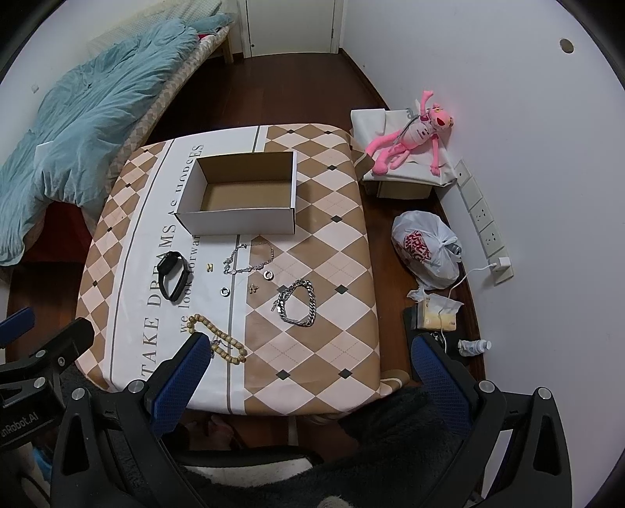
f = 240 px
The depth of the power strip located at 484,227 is sixty-two centimetres.
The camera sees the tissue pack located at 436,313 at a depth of sixty-eight centimetres.
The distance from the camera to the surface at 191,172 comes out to thirty-four centimetres.
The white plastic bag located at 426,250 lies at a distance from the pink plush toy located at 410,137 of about forty-five centimetres.
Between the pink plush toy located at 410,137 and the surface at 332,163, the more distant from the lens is the pink plush toy located at 410,137.
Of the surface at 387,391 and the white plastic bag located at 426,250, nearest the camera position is the surface at 387,391.
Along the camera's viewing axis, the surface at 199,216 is thirty-two centimetres out.
